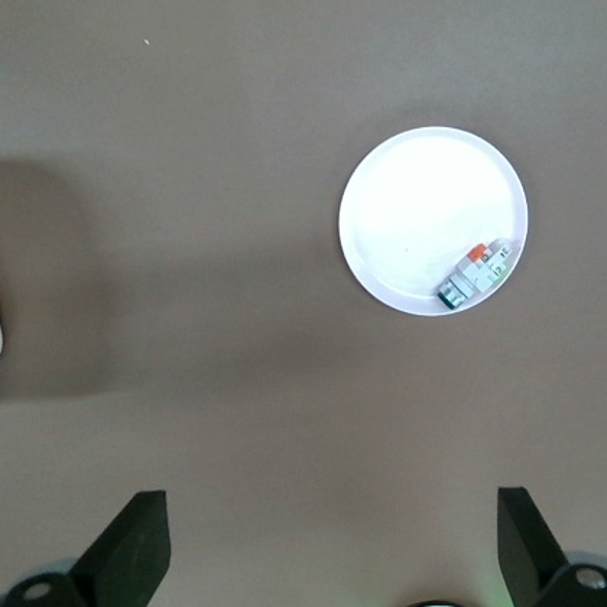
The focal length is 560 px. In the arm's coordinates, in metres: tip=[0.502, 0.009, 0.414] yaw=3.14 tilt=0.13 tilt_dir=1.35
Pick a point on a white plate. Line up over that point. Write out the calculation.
White plate: pixel (409, 214)
Where the gripper would land: (365, 257)
Error right in the picture ≈ 0.044 m
Error up in the picture ≈ 0.042 m
Picture right, in the arm's axes = (cos(yaw), sin(yaw)) = (cos(3.14), sin(3.14)) = (-1.000, 0.002)
Picture up, in the arm's axes = (-sin(yaw), cos(yaw)) = (-0.002, -1.000)
Move = error right × picture right + error up × picture up = 0.044 × (-1.000, 0.002) + 0.042 × (-0.002, -1.000) = (-0.044, -0.042) m
Target = tip + move = (0.502, 0.009) + (-0.044, -0.042) = (0.458, -0.033) m
Distance to move = √((-0.044)² + (-0.042)²) = 0.061 m
Lined up to begin with (within 0.02 m)? 0.061 ≥ 0.02, so no
